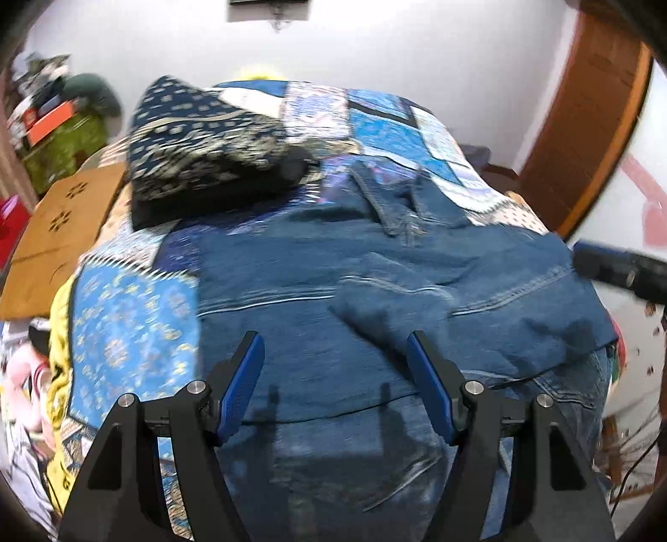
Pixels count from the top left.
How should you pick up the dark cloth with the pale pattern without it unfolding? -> Slide one finger under the folded stack, grip all its layers together gently, and lift it slowly while keeping it level.
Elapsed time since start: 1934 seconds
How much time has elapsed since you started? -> 1934 seconds have elapsed since the start.
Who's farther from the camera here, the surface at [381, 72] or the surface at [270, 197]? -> The surface at [381, 72].
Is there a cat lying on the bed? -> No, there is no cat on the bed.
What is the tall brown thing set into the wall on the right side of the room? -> It is a brown door.
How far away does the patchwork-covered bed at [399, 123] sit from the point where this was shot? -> 24.6 inches.
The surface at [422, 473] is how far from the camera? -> 4.6 inches.
